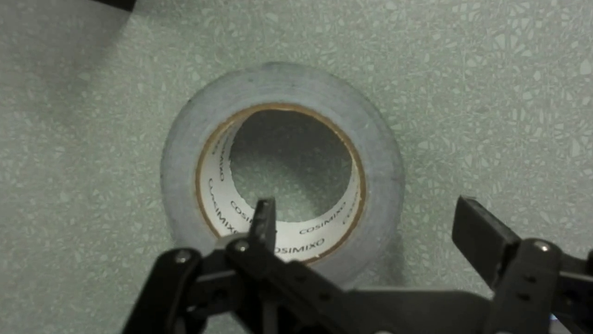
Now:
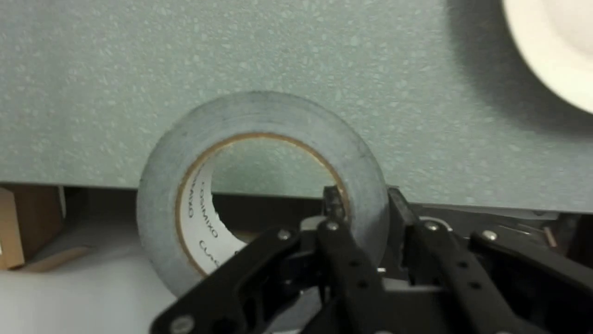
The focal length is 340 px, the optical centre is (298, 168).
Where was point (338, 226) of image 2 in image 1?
on the gripper
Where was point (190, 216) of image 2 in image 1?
moved
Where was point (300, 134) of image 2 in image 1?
moved
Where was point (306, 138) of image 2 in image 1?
moved
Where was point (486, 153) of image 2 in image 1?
out of view
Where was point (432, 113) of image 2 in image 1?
out of view
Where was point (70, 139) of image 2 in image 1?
hidden
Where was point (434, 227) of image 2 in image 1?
on the gripper
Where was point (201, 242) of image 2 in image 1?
moved
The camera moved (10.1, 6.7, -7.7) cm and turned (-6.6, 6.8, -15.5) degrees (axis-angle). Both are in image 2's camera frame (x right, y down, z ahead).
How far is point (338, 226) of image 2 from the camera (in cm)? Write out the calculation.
In image 1: it moves with the camera, so can't triangulate
Depth ≈ 12.7 cm
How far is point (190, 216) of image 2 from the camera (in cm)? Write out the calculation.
In image 1: it moved, so can't triangulate
Depth ≈ 17.5 cm
